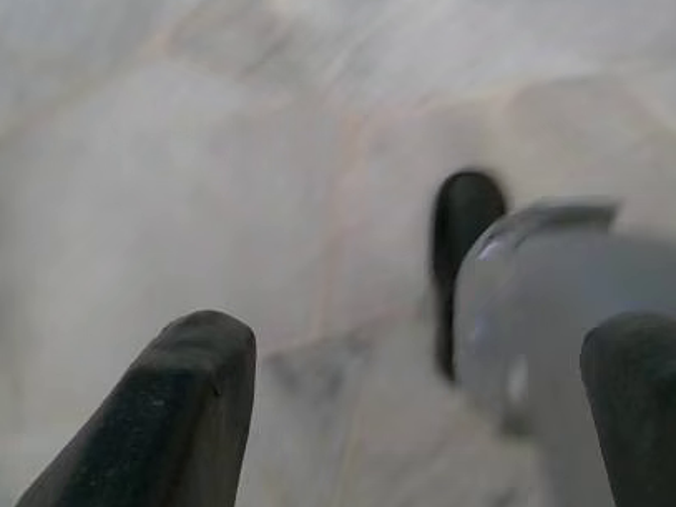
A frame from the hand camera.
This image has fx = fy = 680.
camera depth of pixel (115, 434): 0.064 m.
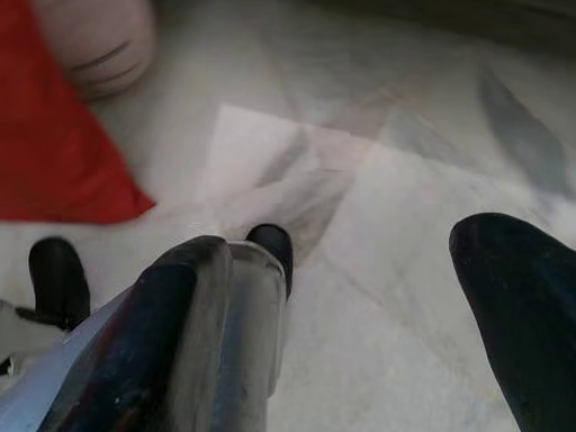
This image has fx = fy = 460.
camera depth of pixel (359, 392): 0.616 m.
